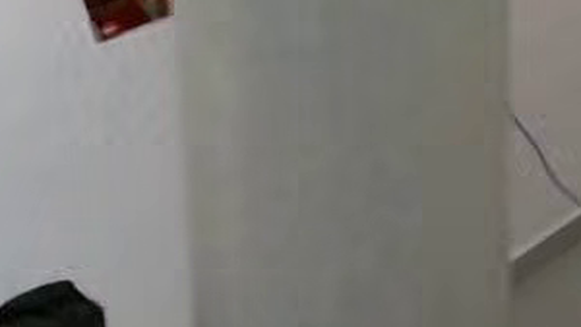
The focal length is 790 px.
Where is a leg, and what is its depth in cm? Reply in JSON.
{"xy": [347, 258], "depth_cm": 8.1}
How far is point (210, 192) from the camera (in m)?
0.088
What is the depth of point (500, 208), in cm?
9.0
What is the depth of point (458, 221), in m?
0.083
